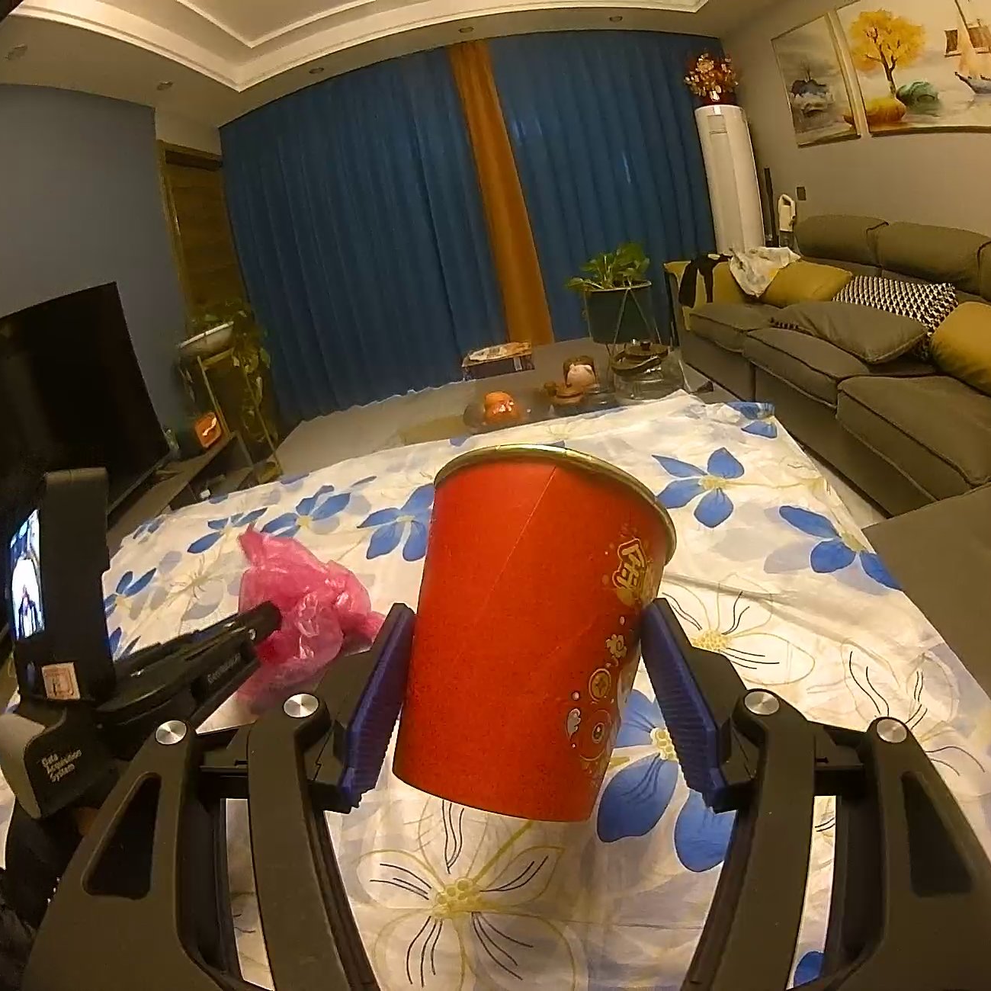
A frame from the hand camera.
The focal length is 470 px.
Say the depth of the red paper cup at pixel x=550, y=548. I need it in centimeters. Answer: About 9.6 cm.
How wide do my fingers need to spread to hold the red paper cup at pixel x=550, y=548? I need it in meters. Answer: Maybe 0.051 m.
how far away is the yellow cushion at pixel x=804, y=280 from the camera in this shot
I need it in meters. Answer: It's roughly 1.773 m from the lens.
